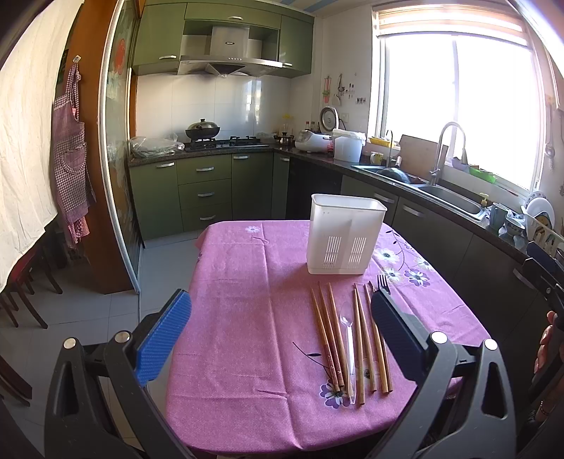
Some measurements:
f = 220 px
Estimate depth: the wok seen at (x=203, y=129). Measure in m. Roughly is fine. Digits only.

1.64

Tell me the distance from the viewpoint to the spot at (x=287, y=371). Measure in m. Roughly is fine. Digits only.

0.25

depth of the purple tablecloth seen at (x=247, y=318)
Measure in m. Roughly is fine. Digits only.

0.34

Guess how far the spot at (x=167, y=272) is from the lens. Measure in m. Roughly is fine. Digits only.

1.46

how far apart the purple tablecloth seen at (x=247, y=318) and the white slotted utensil holder seen at (x=344, y=235)
Measure in m. Roughly is fine. Digits only.

0.23

Q: distance between the spot at (x=160, y=91) and the wok seen at (x=203, y=129)? Measure in m. Roughly is fine. Digits only.

0.72

How far is the spot at (x=311, y=267) beyond the spot at (x=305, y=314) as seen from the camera? Measure in m. Roughly is fine. Digits only.

0.09

